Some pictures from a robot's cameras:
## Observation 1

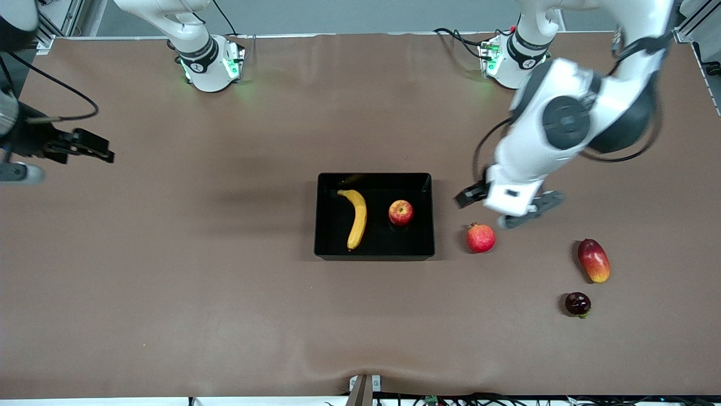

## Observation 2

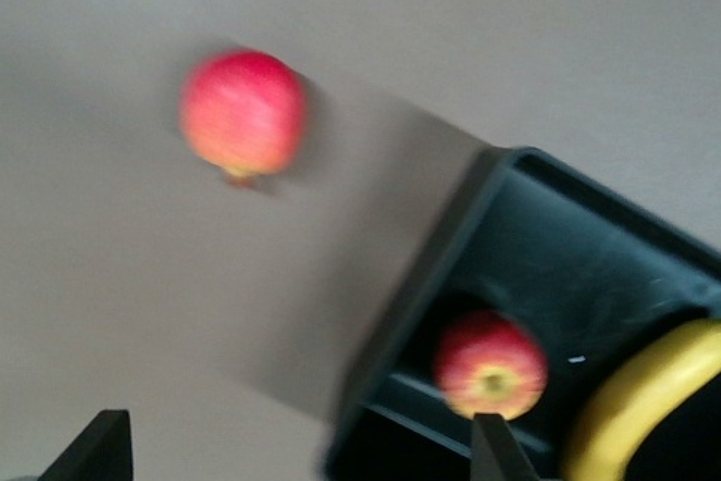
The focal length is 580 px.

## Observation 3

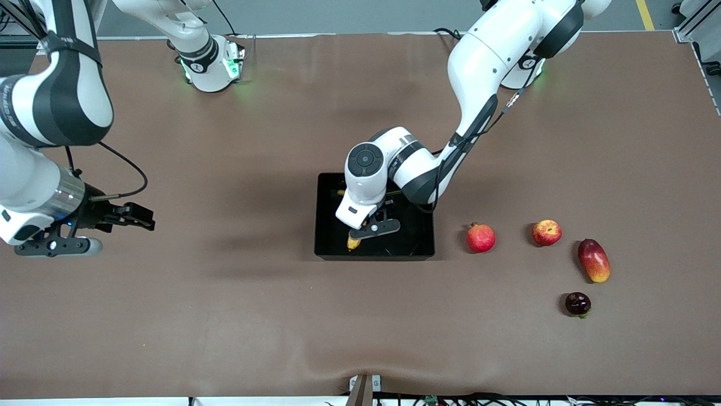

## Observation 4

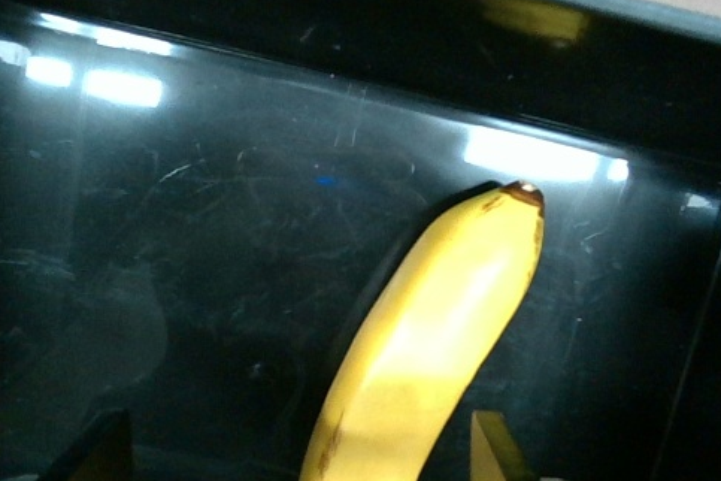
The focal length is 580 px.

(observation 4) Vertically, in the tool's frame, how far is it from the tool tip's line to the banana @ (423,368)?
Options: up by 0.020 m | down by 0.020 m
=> up by 0.020 m
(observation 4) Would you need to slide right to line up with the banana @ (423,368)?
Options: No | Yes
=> Yes
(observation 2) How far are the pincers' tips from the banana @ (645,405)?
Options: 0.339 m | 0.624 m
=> 0.339 m
